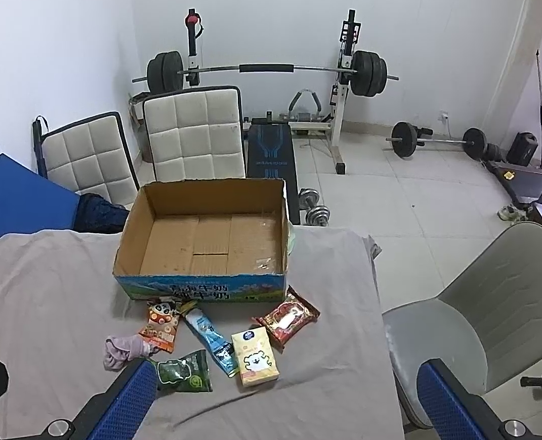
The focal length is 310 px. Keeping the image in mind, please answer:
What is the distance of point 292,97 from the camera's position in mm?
2179

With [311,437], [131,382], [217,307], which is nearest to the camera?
[131,382]

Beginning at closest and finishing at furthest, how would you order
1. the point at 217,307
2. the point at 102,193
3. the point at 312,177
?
the point at 217,307 < the point at 102,193 < the point at 312,177

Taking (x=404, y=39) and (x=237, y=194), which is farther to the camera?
(x=404, y=39)

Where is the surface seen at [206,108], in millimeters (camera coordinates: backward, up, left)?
(-1143, 436, 248)

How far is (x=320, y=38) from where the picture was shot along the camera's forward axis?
1.865 m

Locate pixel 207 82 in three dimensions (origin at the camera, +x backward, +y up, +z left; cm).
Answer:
(-205.0, 99.3, 45.2)

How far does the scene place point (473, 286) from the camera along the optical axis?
81.1 cm

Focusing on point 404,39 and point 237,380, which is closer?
point 237,380

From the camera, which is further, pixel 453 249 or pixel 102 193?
pixel 453 249

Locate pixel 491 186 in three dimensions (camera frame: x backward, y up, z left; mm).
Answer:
(-2108, 347, -1794)

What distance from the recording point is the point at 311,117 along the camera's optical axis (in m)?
2.284

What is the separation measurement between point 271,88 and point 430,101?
1.270m

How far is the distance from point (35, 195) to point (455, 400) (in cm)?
122.8

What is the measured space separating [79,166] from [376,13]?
1976mm

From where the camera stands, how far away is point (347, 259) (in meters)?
0.673

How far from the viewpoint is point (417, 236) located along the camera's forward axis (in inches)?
65.61

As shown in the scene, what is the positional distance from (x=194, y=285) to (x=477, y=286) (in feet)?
2.701

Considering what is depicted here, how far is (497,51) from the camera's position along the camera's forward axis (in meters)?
1.741

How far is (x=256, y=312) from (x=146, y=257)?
0.931 ft

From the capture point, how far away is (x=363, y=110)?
2.294 meters

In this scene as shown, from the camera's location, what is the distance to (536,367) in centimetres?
105.2

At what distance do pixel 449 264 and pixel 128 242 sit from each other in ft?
5.234
